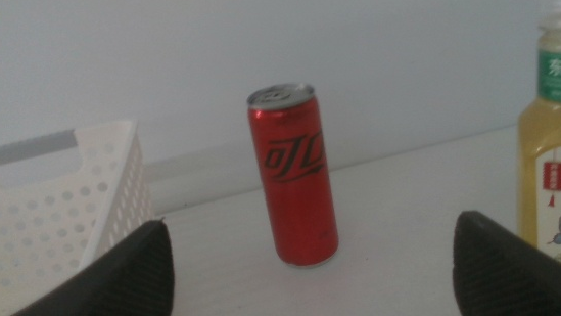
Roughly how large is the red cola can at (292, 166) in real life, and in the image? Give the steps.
Real span ≈ 15.8 cm
Edges: (278, 85), (311, 265)
Span in the image = √((311 − 278)² + (265 − 85)²) = 183 px
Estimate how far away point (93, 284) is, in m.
0.085
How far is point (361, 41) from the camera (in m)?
0.524
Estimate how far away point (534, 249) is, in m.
0.096
